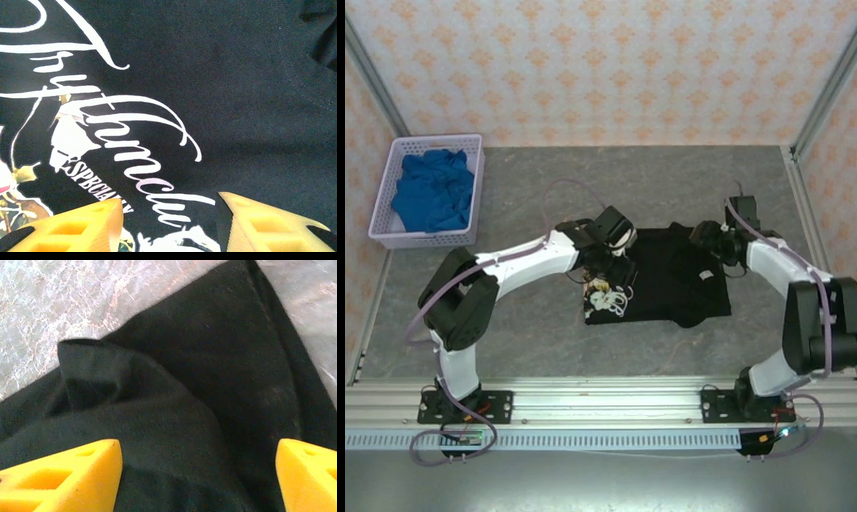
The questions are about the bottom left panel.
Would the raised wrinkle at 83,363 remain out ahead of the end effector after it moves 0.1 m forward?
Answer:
No
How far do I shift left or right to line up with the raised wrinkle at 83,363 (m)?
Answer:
Probably 0.064 m to the left.
